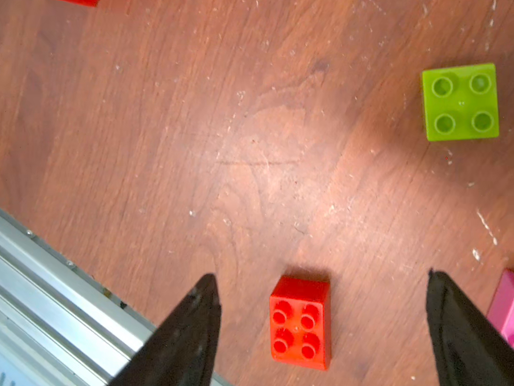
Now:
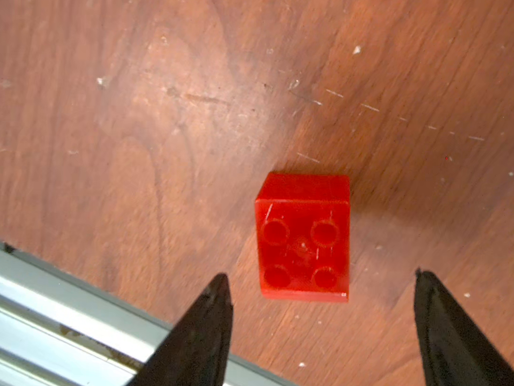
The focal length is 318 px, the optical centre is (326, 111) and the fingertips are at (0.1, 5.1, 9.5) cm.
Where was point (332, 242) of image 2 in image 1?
[311, 329]
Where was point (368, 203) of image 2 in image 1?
[342, 303]
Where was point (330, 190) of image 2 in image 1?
[313, 295]
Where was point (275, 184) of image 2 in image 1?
[282, 286]
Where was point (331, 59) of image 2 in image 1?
[317, 211]
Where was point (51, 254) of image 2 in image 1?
[150, 314]
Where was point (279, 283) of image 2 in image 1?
[281, 351]
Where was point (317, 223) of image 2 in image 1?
[303, 316]
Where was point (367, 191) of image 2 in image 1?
[341, 293]
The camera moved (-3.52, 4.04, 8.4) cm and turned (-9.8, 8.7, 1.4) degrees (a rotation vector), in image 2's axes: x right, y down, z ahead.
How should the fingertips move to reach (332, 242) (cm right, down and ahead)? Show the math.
Same point in image 1: (311, 329)
Lens distortion: small
Corrected for the turn = (311, 329) rotated by (9.8, -8.7, -1.4) degrees = (270, 260)
Shift in x = 270 - 332 = -62 px
Pixels from centre = 270 - 326 = -56 px
Depth = (focal length · move right - pixels from centre · move ahead) / shift = (318 · (-3.52) - (-56) · 8.4) / (-62) = (-1119.36 - (-470.4)) / (-62) = -648.96 / (-62) = 10.5 cm
Right of the camera ≈ 0.2 cm
Down from the camera ≈ 4.0 cm
From the fingertips = (right, down, depth) - fingertips = (0.2, 4.0, 10.5) - (0.1, 5.1, 9.5) = (0.1, -1.1, 1.0) cm
Between the fingers? maybe
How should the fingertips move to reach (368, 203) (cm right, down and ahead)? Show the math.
Same point in image 1: (342, 303)
Lens distortion: small
Corrected for the turn = (342, 303) rotated by (9.8, -8.7, -1.4) degrees = (298, 236)
Shift in x = 298 - 368 = -70 px
Pixels from centre = 298 - 326 = -28 px
Depth = (focal length · move right - pixels from centre · move ahead) / shift = (318 · (-3.52) - (-28) · 8.4) / (-70) = (-1119.36 - (-235.2)) / (-70) = -884.16 / (-70) = 12.6 cm
Right of the camera ≈ 1.7 cm
Down from the camera ≈ 3.4 cm
From the fingertips = (right, down, depth) - fingertips = (1.7, 3.4, 12.6) - (0.1, 5.1, 9.5) = (1.6, -1.7, 3.1) cm
Between the fingers? no
